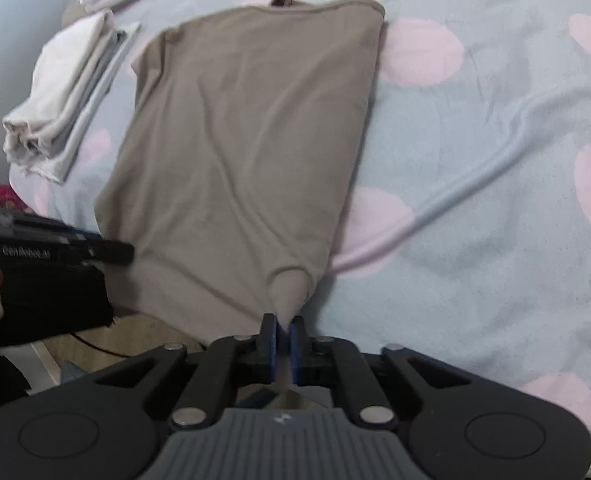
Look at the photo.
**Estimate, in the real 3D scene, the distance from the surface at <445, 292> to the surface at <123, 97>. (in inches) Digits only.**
14.8

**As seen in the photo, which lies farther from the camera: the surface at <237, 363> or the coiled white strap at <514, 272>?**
not in the image

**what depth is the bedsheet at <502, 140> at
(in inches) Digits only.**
6.1

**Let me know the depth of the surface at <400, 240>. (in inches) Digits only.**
6.7

